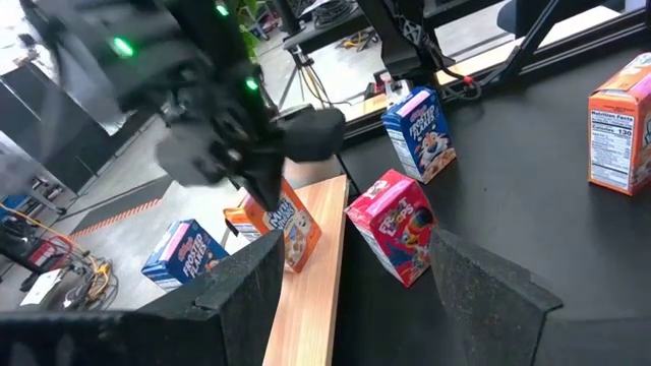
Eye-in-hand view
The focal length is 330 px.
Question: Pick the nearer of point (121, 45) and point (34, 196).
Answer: Point (121, 45) is closer to the camera.

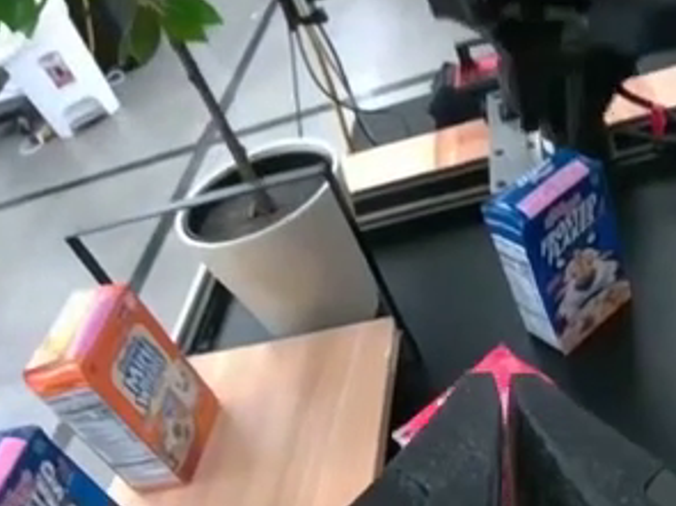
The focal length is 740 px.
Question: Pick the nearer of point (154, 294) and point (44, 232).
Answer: Point (154, 294) is closer to the camera.

